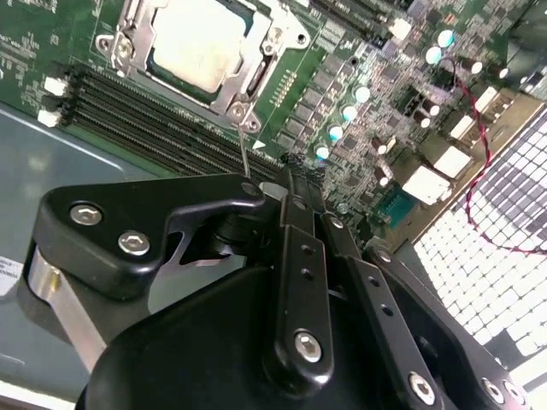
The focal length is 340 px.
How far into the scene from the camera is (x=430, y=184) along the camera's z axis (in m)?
0.193

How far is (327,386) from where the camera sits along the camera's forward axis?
64 millimetres

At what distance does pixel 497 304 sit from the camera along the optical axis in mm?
141

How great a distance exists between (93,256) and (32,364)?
0.222 ft

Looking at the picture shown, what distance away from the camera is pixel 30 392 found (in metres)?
0.098

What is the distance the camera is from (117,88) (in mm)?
197

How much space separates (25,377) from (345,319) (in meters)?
0.096

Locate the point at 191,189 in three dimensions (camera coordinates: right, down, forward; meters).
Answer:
(-0.023, -0.004, 0.098)

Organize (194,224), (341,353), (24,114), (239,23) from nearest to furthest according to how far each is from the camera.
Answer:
(341,353) → (194,224) → (239,23) → (24,114)

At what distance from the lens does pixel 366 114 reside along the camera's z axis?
0.202 metres

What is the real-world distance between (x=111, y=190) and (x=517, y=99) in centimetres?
20.2

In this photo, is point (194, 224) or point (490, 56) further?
point (490, 56)

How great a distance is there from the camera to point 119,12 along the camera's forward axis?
0.179 m

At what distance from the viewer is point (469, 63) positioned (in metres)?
0.180

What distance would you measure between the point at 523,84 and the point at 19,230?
9.93 inches

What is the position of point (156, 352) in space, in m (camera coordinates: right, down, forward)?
(-0.019, 0.025, 0.056)

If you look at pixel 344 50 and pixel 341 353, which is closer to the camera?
pixel 341 353

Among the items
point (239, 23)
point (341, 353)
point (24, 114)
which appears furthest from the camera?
point (24, 114)

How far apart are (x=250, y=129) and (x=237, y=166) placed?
1.06 inches

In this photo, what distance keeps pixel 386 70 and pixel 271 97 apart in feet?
0.219

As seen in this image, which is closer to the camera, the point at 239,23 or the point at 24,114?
the point at 239,23

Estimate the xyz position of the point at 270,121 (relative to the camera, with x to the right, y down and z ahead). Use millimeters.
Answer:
(-1, -50, 206)

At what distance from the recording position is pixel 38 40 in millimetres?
187
